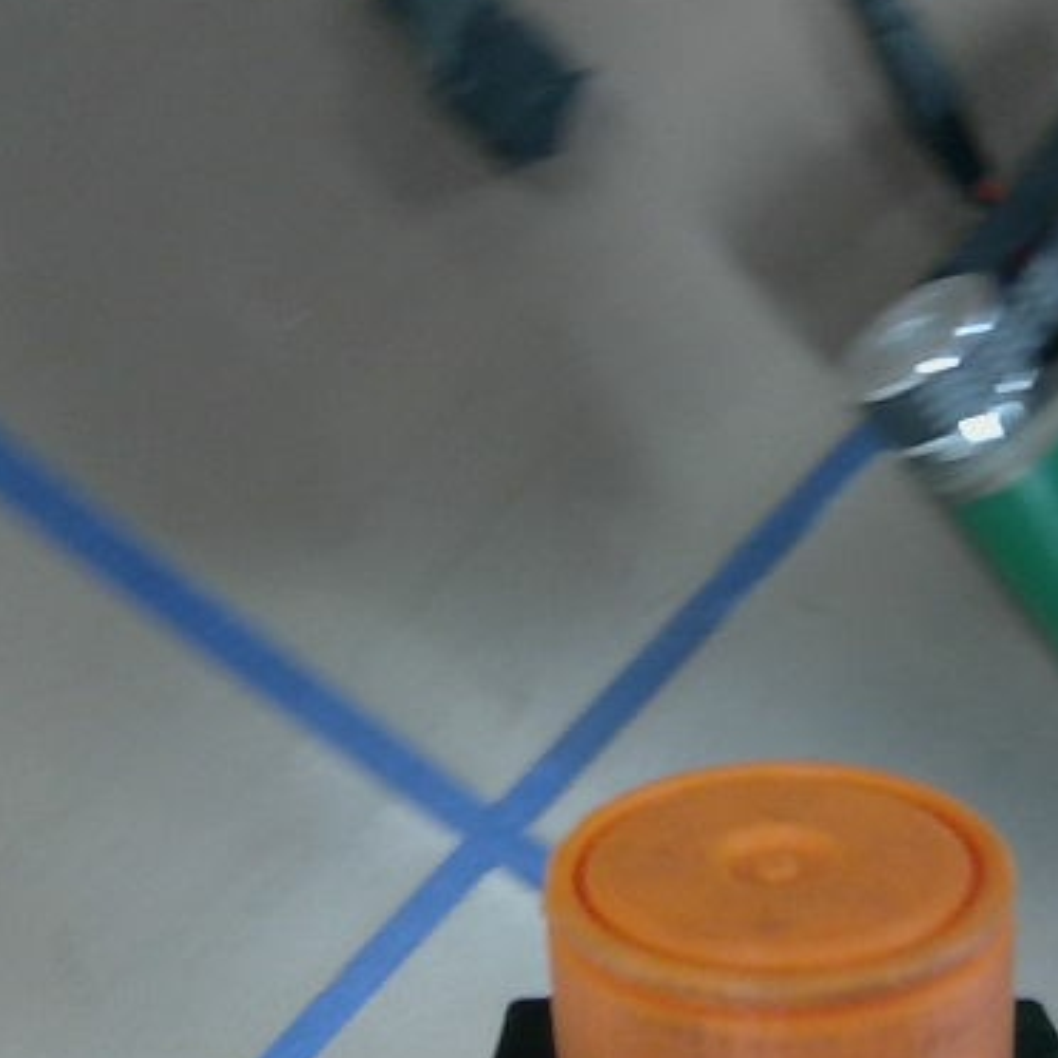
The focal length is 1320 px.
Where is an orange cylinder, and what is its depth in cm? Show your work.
Position in the image: (783, 937)
Edges: (556, 1021), (1011, 1021)
Size in the image = 1011 - 556 = 455 px
Physical size: about 4.4 cm
Distance = focal length * physical size / size in the image = 1320 * 4.4 / 455 = 12.8 cm
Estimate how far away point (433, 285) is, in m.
0.247
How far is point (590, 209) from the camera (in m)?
0.252
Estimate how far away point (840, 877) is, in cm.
13.0
